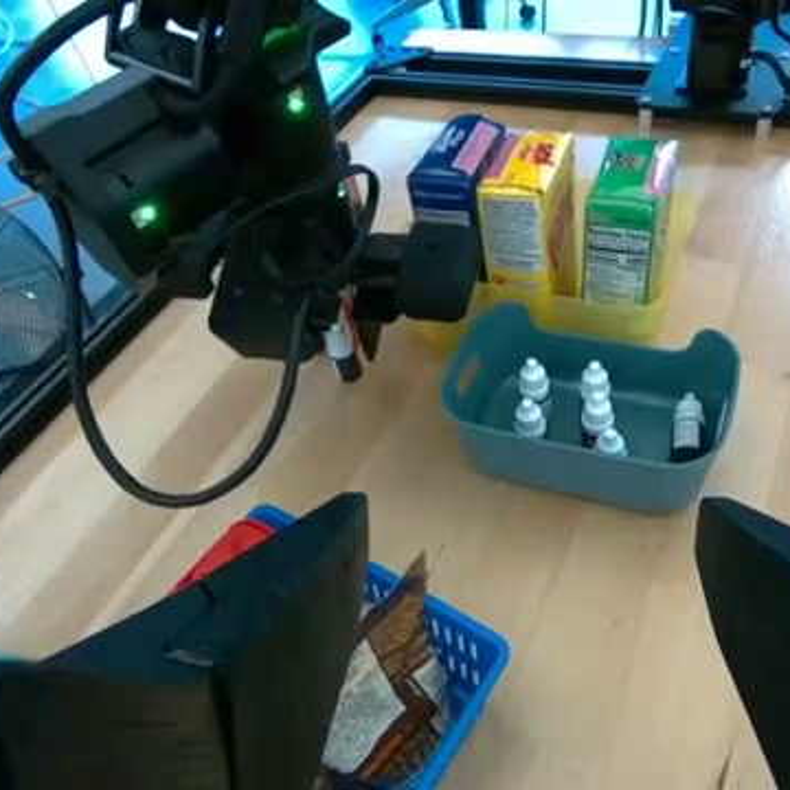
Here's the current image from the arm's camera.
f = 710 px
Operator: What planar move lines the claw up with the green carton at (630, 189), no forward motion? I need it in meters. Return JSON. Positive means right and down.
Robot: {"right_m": 0.080, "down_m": -0.032}
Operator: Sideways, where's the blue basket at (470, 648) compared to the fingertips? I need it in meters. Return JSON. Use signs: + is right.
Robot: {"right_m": -0.008}
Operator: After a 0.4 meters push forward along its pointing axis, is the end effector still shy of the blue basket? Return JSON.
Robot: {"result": false}
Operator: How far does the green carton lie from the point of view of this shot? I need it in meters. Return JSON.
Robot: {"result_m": 0.389}
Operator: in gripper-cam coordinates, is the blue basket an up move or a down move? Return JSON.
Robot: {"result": "down"}
